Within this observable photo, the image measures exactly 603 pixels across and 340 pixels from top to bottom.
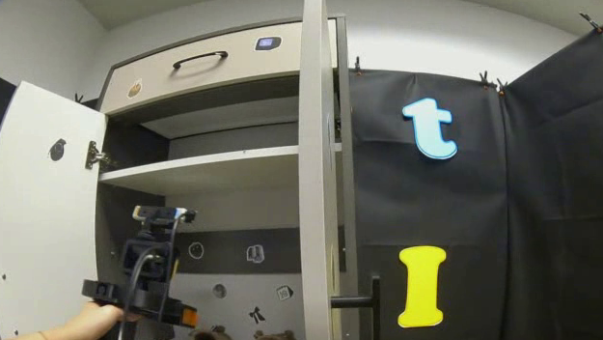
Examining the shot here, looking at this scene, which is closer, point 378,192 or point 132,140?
point 132,140

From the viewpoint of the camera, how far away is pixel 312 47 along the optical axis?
8.70 inches

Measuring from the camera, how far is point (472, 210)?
0.978m

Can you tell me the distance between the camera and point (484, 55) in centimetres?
124.5

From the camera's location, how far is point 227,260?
2.439 ft

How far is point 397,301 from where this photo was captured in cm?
91.7

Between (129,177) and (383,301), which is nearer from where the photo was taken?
(129,177)

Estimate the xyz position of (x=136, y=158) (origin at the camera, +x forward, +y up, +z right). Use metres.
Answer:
(0.686, 0.052, -0.405)

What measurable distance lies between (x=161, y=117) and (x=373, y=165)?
0.716m

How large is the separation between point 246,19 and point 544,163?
1.524 m

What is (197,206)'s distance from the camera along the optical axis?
2.639 ft

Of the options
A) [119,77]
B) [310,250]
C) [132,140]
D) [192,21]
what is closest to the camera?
[310,250]

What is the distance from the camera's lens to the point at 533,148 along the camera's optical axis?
34.23 inches

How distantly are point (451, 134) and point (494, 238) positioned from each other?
1.548 ft

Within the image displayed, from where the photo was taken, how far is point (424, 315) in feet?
2.916

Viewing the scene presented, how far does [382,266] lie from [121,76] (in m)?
0.996

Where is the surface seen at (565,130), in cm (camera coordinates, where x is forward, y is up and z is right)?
(70.0, 20.1, 79.7)

